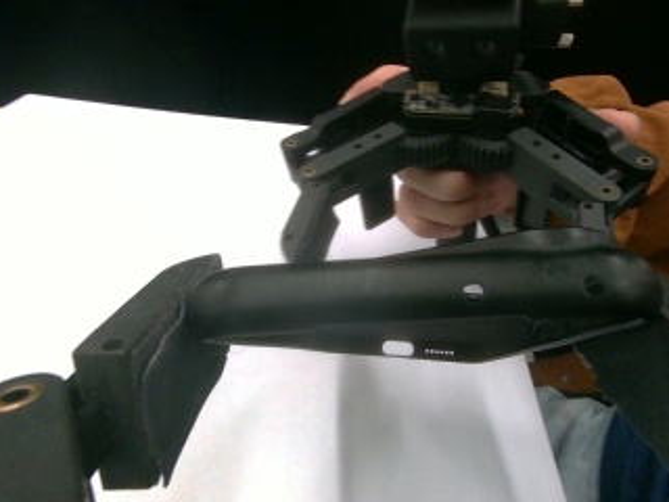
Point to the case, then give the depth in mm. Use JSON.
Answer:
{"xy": [417, 300], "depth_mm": 72}

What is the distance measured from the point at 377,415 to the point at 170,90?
1016 millimetres

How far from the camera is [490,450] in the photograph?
23.1 cm

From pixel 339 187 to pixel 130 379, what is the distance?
13.5 cm

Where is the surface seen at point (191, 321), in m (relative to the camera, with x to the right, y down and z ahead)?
(-0.025, 0.012, 0.080)

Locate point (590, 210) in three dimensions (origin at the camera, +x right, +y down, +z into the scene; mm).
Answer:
(88, -14, 150)

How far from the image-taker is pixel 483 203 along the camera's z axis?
0.718 feet

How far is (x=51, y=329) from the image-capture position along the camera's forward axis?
0.889 ft

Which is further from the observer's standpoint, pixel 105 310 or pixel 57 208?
pixel 57 208

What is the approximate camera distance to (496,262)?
0.235ft

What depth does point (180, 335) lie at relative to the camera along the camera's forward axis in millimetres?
77

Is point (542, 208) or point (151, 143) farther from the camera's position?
point (151, 143)

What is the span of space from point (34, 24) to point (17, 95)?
0.674ft

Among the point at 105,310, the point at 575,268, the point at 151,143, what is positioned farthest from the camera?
the point at 151,143

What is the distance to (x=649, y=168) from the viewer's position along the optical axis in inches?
6.13

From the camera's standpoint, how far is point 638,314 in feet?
0.221

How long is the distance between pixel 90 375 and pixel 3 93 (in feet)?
4.550

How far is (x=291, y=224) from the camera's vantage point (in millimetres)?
171
